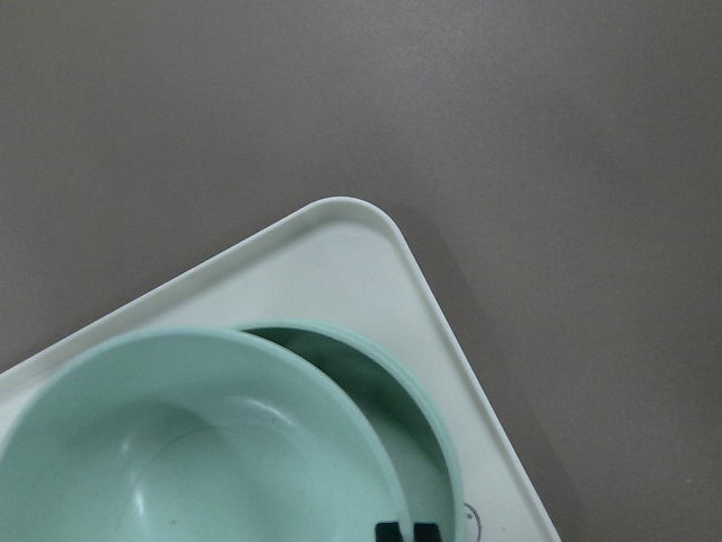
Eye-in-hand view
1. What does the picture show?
Two mint green bowls, one resting partly inside the other, sit on a white tray on a plain grey-brown surface.
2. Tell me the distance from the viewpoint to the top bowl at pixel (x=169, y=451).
212 mm
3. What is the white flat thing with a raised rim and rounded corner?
A white tray
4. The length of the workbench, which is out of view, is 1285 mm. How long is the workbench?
The workbench is 1285 mm long.
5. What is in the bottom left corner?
A mint green bowl
